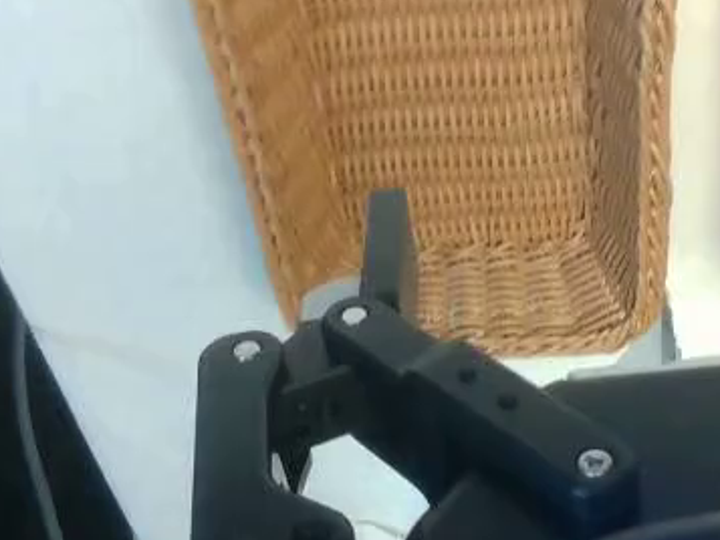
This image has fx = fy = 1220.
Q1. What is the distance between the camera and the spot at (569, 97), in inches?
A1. About 23.7 inches from the camera.

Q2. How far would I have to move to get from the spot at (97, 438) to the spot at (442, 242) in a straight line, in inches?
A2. They're about 11.7 inches apart.

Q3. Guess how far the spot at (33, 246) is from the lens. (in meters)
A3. It's 0.717 meters away.

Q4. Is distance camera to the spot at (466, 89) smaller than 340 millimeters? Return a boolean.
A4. False

